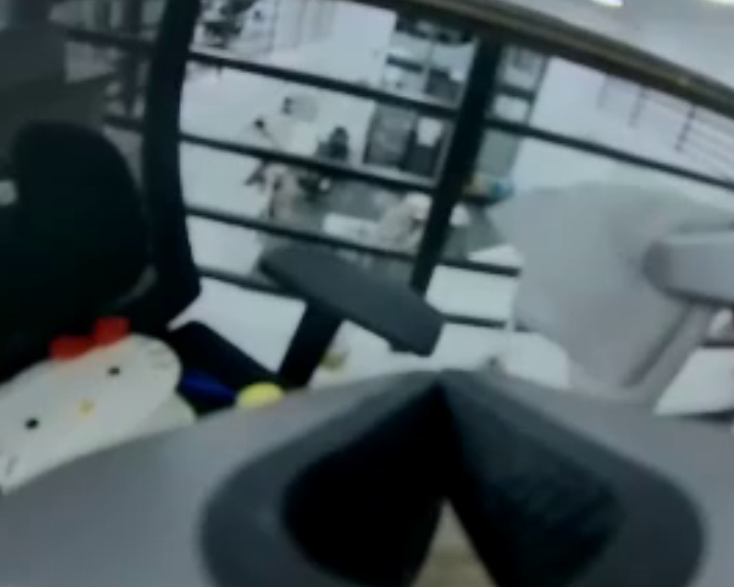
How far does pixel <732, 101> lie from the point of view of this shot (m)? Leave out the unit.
0.643

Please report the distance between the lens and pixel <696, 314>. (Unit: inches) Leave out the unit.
6.2

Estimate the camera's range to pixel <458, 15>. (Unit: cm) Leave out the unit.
60.9

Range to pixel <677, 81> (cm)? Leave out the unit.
63.1

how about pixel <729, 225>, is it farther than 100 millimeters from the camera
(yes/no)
Yes

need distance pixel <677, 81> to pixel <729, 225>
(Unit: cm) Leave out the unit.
78.1

